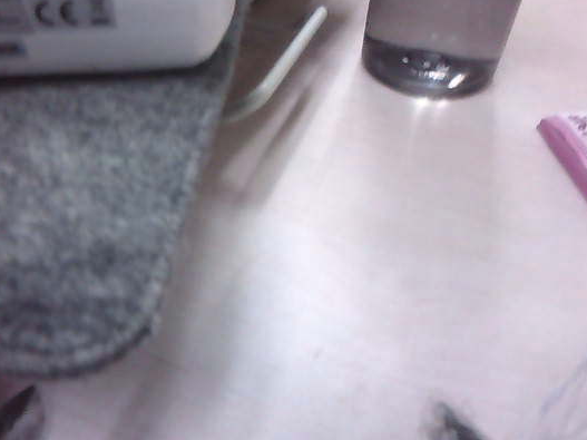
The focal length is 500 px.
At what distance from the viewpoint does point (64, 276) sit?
88 mm

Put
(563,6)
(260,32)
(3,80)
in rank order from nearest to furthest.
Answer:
(3,80) < (260,32) < (563,6)

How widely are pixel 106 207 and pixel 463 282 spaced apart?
4.92 inches

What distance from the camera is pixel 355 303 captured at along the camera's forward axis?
0.551ft

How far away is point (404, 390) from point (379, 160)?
4.06 inches

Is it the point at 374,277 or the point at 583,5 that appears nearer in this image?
the point at 374,277

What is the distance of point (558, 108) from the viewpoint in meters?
0.252

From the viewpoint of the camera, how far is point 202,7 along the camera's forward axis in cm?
12.3

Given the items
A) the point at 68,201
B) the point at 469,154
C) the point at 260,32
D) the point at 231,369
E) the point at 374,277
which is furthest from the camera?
the point at 260,32

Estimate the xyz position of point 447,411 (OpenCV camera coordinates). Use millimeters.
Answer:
(43, 54, 145)

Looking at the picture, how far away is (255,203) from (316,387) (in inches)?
3.05

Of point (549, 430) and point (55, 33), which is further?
point (549, 430)

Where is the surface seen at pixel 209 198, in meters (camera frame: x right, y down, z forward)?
(-0.033, -0.008, 0.199)

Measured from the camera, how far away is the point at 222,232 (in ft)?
0.613

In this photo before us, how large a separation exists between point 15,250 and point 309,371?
0.298ft

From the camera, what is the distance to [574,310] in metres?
0.170

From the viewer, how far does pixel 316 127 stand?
0.234 m

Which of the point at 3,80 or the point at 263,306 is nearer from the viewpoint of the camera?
the point at 3,80

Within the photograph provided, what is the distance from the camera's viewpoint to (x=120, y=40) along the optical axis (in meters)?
0.121

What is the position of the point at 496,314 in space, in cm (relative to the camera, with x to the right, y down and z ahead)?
(6.6, 3.1, 16.8)

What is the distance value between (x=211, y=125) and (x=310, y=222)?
74mm

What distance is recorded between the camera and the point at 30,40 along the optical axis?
4.55 inches

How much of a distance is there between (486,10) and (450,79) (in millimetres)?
34
